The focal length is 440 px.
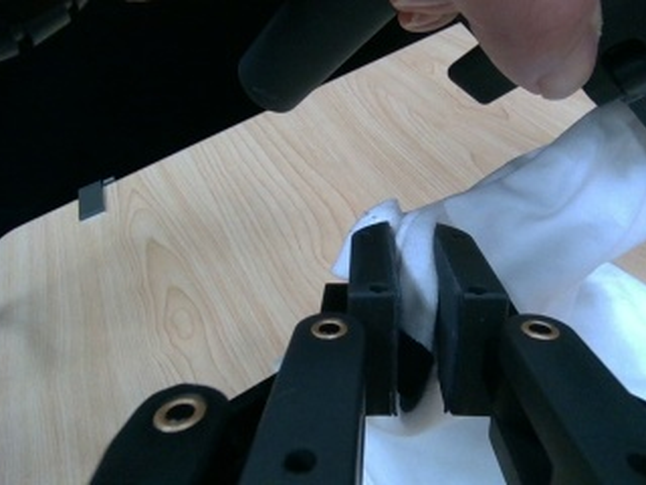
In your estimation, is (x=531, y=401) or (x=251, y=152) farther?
(x=251, y=152)

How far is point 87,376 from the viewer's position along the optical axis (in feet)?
0.89

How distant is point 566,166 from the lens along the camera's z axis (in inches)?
4.59

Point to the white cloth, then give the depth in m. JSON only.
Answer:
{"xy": [552, 217], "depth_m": 0.113}

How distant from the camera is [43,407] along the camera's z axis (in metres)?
0.26

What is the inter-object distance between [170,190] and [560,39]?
0.34 meters

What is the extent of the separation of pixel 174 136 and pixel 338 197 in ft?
2.34

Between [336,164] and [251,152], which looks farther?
[251,152]

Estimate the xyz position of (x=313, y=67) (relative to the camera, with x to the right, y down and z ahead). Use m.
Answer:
(-0.002, -0.052, 0.132)

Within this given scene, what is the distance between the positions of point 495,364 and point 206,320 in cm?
22.7

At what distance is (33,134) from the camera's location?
85.2cm

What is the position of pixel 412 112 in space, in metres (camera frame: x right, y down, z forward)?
(0.077, -0.111, 0.369)

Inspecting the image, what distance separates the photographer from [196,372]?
252 mm

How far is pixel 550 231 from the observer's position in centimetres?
11.3

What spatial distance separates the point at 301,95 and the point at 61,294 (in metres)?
0.26

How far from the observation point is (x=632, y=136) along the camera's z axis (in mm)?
127

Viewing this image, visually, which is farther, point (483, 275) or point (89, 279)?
point (89, 279)

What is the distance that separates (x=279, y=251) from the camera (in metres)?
0.30
